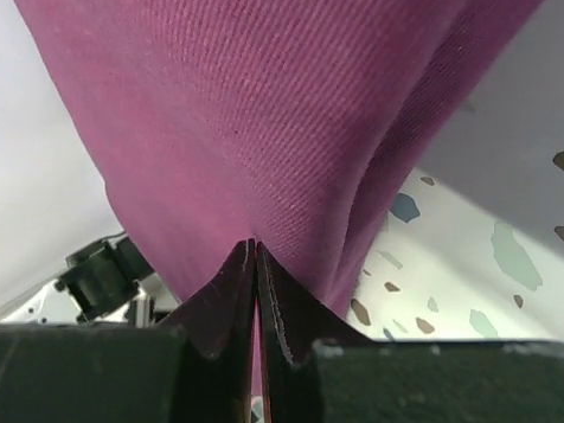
### Determine whether pixel [335, 44] is positioned farther from the camera than pixel [497, 93]. True or false?
false

### Checking: how far is pixel [312, 146] from my camera right now? Reply in plain English.
The camera is separated from pixel [312, 146] by 0.10 metres.

### How long would a straight line from pixel [335, 44] to pixel [497, 93] be? Reply in plain English.
The estimated distance from pixel [497, 93] to pixel [335, 44] is 0.05 metres.

### Please compute the straight-line distance between pixel [239, 1] and pixel [312, 146]. Reply in plain English.
The vector from pixel [239, 1] to pixel [312, 146] has a length of 0.03 metres.

### How far back from the lens is pixel [273, 38]? Reply in plain English.
The range from the camera to pixel [273, 38] is 0.08 metres.

### Is the gap between the camera and pixel [339, 89] smaller than 0.03 metres? True or false?
false

